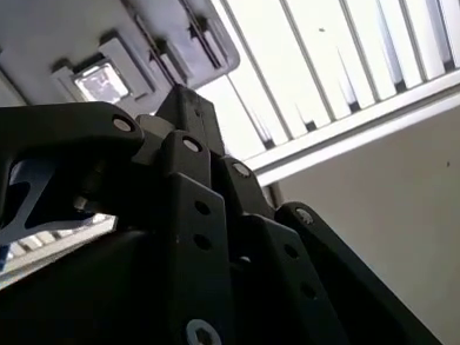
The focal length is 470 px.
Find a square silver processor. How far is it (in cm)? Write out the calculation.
Location: (101, 84)
Endpoints: (85, 97), (118, 74)
Span in the image = √((118 - 85)² + (97 - 74)²) = 40 px
Physical span ≈ 3.4 cm
Depth = focal length × physical span / span in the image = 470 × 3.4 / 40 = 40.0 cm
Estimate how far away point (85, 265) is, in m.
0.07
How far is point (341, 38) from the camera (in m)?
0.37
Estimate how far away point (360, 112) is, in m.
0.40
